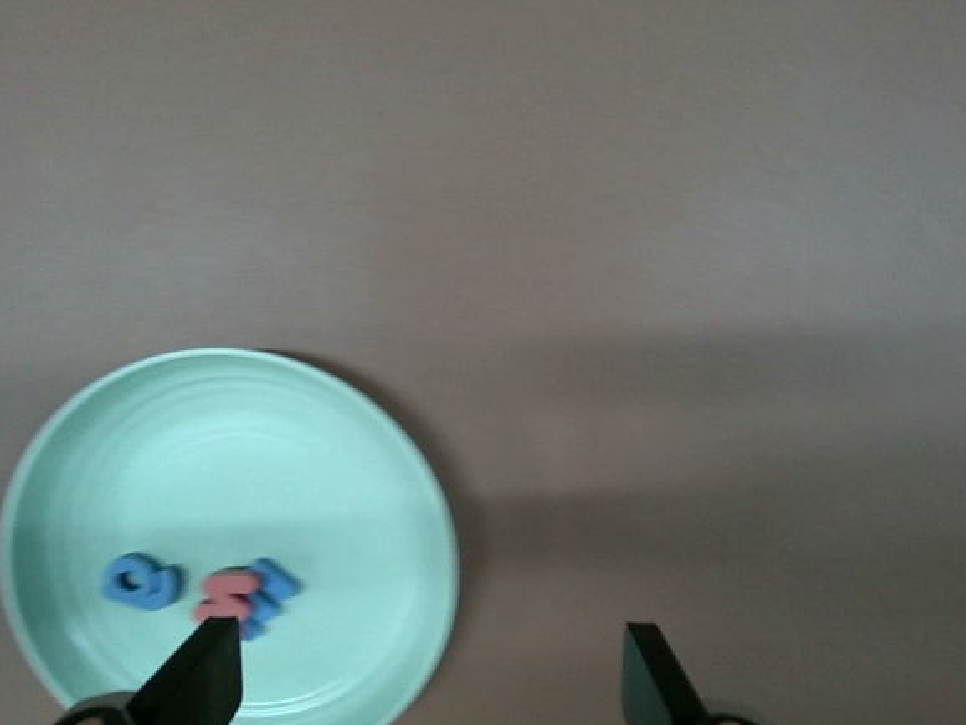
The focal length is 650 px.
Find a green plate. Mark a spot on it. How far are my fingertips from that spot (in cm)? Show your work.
Where the fingertips would meet: at (433, 654), depth ≈ 16.4 cm
Green plate: at (235, 436), depth ≈ 29.9 cm
Forward = object depth − fingertip depth = 29.9 − 16.4 = 13.5 cm
Right of the fingertips ≈ -10.0 cm
Down from the fingertips ≈ -5.0 cm
Total distance = √(forward² + right² + down²) = √(13.5² + (-10.0)² + (-5.0)²) = 17.5 cm
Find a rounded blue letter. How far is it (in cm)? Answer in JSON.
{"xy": [139, 583], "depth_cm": 30.6}
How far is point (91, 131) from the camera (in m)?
0.283
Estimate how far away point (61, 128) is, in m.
0.282
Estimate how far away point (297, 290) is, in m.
0.295
